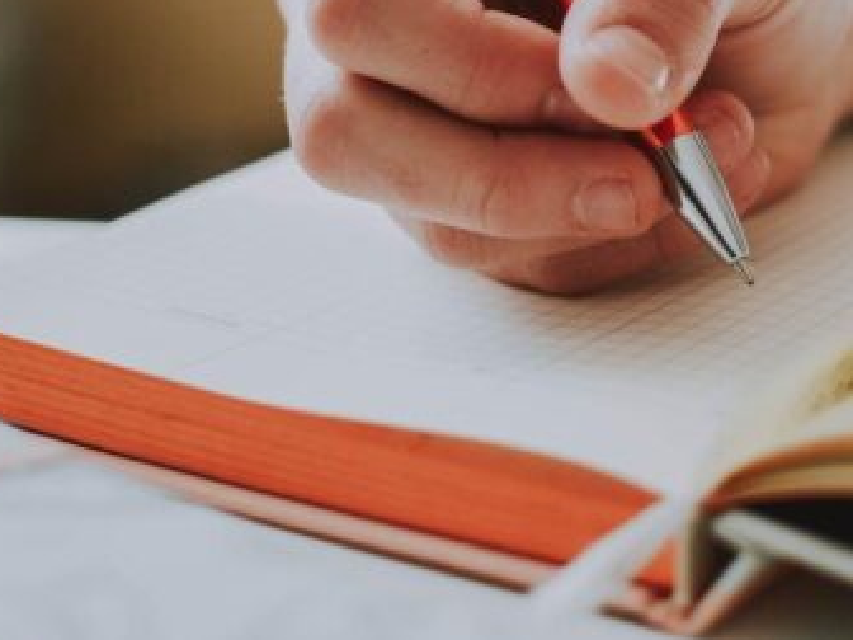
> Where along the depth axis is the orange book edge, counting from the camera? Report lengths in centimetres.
42.2 centimetres.
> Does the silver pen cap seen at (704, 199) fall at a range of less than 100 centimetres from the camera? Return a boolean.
True
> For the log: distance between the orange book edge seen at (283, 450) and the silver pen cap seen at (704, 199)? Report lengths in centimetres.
7.3 centimetres.
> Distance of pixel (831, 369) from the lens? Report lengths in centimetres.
40.1 centimetres.
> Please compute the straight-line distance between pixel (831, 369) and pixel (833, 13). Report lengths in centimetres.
13.4 centimetres.
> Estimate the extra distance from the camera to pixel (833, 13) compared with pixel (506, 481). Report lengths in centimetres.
12.4 centimetres.
